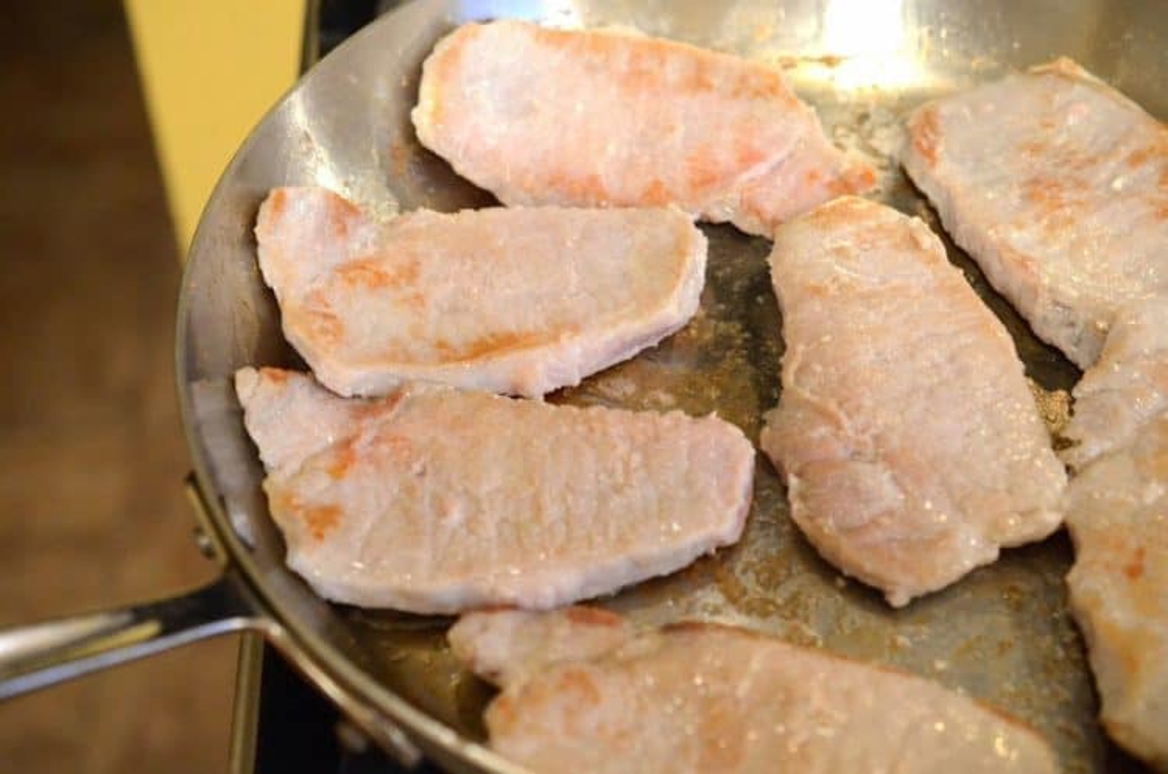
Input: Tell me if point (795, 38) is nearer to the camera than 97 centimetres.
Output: yes
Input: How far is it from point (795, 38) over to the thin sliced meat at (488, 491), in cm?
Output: That's roughly 20.8 centimetres.
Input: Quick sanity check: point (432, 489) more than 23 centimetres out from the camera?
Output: yes
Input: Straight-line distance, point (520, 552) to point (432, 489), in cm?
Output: The distance is about 2.9 centimetres.
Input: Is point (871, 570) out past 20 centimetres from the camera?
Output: yes
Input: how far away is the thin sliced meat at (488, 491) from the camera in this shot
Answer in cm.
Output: It's about 46.5 centimetres away.
